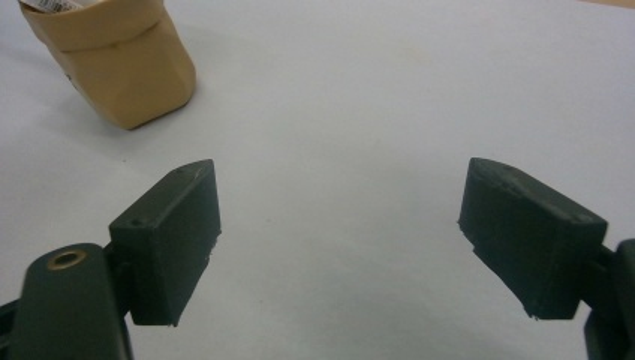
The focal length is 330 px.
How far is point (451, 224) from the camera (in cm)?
16.7
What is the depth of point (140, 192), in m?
0.18
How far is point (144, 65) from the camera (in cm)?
18.5
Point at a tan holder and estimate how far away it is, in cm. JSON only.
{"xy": [111, 41], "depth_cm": 16.6}
